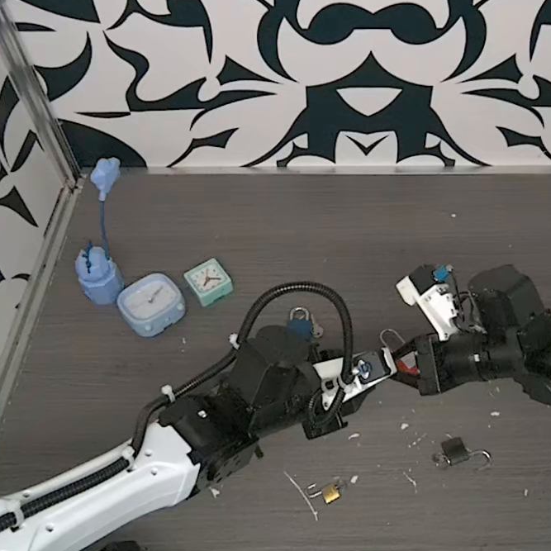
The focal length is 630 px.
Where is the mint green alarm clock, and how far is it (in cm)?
(209, 278), 104.9 cm
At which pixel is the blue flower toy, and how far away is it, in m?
(100, 281), 0.999 m
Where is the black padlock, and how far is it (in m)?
(454, 450), 0.885 m
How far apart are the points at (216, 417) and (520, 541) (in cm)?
47.1
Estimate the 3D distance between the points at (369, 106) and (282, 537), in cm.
74.5
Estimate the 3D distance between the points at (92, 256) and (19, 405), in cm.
24.8
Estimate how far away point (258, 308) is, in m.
0.59
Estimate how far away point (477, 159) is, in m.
1.29
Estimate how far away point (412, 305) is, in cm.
75.3
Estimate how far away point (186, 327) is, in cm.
101.2
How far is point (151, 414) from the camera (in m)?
0.59
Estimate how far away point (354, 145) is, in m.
1.25
